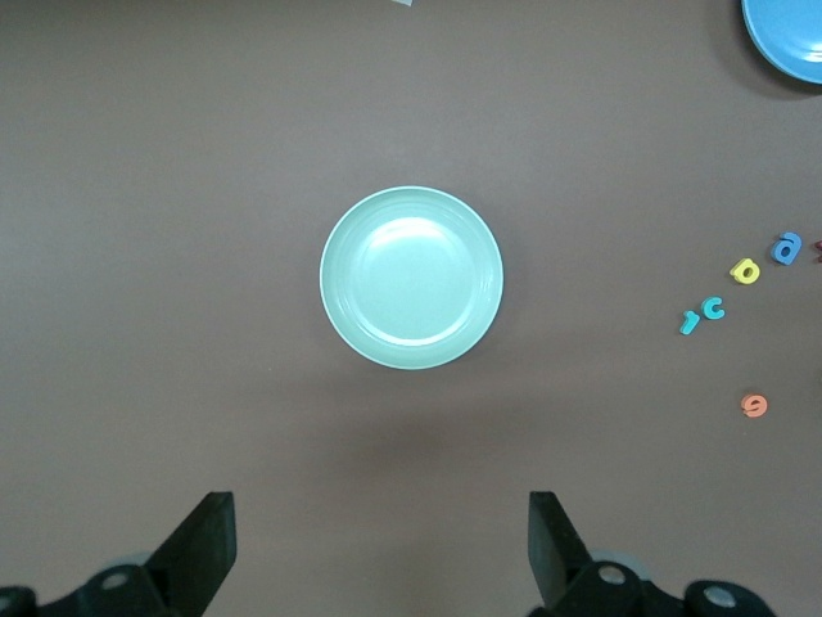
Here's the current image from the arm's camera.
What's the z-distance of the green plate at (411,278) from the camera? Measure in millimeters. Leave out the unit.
557
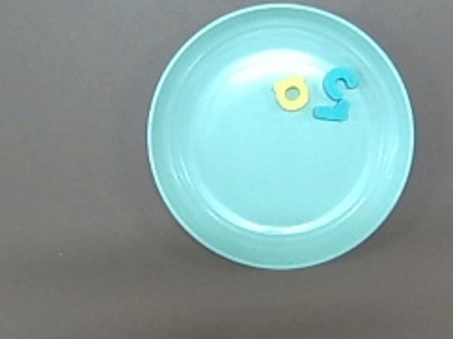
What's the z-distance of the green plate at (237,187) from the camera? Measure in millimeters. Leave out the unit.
562
